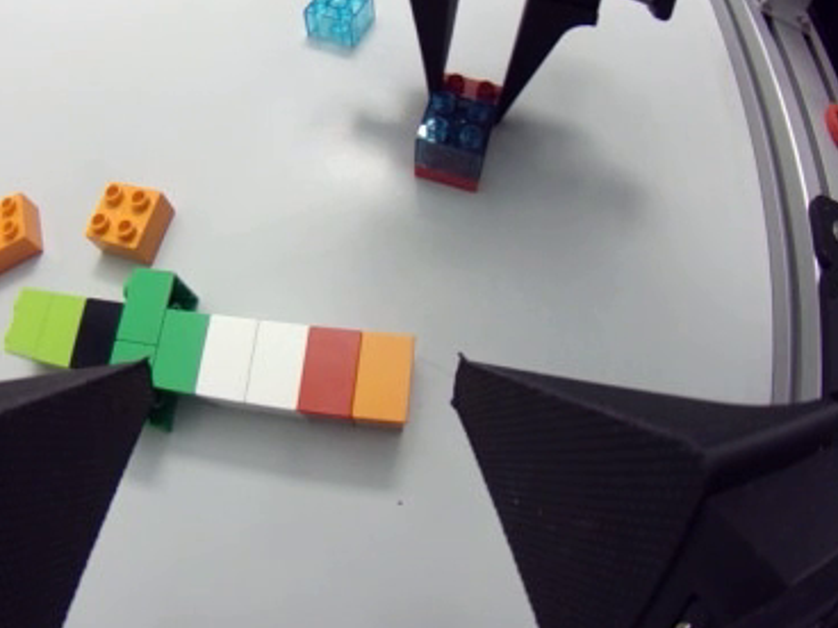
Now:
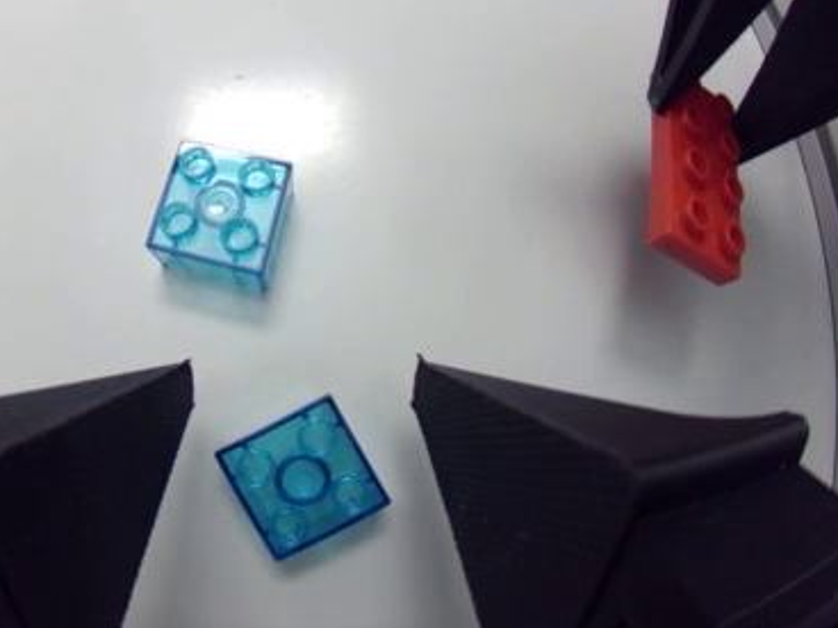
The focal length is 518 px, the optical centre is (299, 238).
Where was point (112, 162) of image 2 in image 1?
[292, 0]
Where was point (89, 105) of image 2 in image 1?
out of view
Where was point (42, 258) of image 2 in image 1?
[248, 29]
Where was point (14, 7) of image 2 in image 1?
out of view
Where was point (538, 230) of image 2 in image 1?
[496, 46]
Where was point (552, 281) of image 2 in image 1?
[500, 65]
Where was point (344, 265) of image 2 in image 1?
[392, 42]
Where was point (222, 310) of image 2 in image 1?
[330, 51]
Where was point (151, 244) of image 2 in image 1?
[306, 10]
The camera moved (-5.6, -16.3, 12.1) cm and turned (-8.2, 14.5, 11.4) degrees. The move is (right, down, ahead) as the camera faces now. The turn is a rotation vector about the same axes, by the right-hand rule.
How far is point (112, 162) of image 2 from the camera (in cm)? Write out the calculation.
Match in image 1: (292, 0)
Lens distortion: too large to triangulate
Estimated depth ≈ 15.3 cm
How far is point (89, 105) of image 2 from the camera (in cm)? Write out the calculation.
Match in image 1: out of view, so can't triangulate
Estimated depth ≈ 15.9 cm
